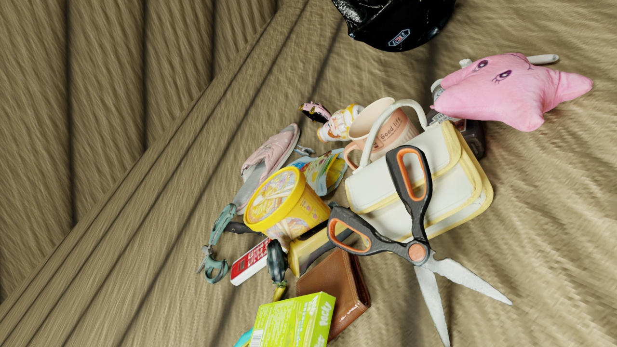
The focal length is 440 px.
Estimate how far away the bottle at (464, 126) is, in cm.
66.1
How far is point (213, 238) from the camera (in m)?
0.90
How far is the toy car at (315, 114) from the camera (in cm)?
102.9
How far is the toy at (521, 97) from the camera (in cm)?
57.5
